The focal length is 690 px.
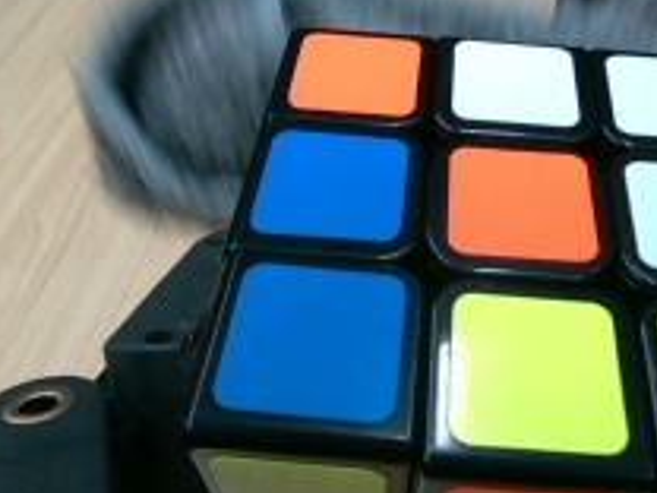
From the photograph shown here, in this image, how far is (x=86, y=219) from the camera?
0.31m

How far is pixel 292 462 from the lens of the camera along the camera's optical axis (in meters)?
0.06

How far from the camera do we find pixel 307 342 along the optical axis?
0.07m

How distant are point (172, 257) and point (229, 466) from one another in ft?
0.74

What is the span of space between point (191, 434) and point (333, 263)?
2.2 centimetres

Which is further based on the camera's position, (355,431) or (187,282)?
(187,282)

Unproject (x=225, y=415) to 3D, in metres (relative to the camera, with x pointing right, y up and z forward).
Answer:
(-0.009, -0.015, 0.063)

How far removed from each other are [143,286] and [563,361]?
0.23 metres

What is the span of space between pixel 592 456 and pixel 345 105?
0.162 ft

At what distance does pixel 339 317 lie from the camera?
0.224 ft

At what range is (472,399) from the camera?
0.204ft

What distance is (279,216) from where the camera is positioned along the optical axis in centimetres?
7.6

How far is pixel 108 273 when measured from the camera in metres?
0.29

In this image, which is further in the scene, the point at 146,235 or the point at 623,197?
the point at 146,235

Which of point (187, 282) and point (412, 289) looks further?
point (187, 282)

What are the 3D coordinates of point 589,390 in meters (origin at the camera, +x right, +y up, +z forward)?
(0.025, -0.014, 0.062)

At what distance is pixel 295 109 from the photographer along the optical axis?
85 millimetres

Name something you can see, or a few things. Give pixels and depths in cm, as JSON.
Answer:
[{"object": "cube", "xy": [525, 206], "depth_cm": 7.4}]
